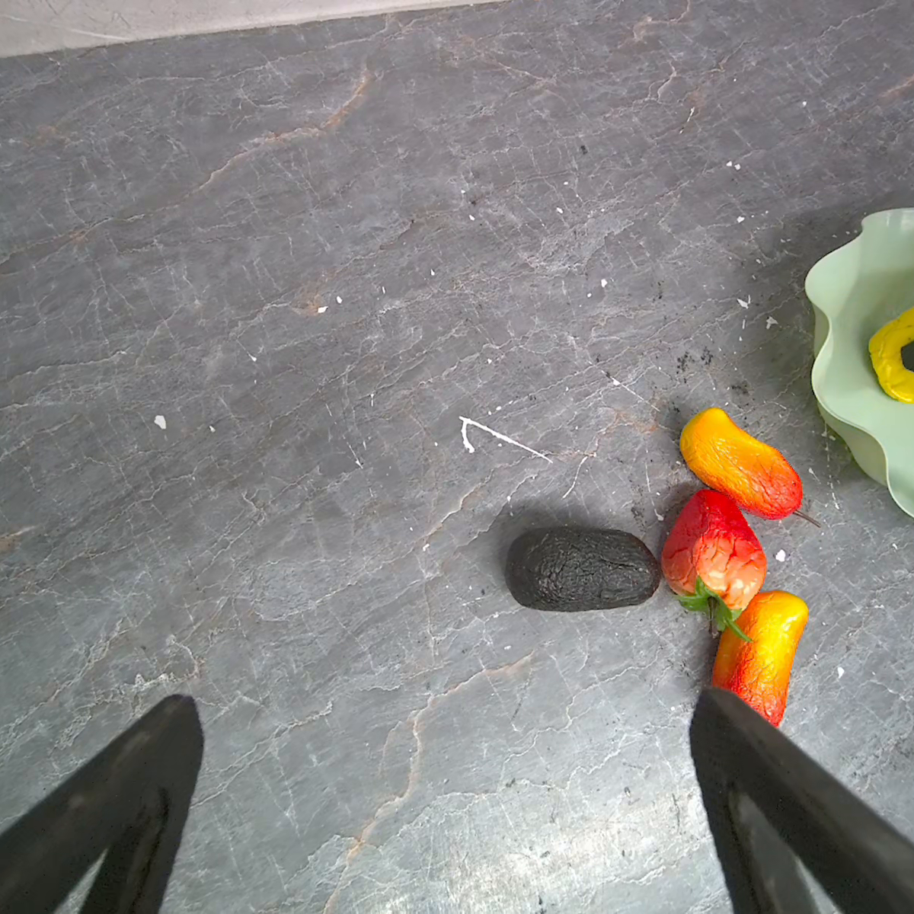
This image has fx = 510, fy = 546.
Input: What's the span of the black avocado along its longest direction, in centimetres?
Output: about 9.5 cm
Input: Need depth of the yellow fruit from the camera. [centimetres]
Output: about 35.6 cm
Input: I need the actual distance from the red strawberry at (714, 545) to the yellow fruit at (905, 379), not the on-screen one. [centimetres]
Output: about 19.1 cm
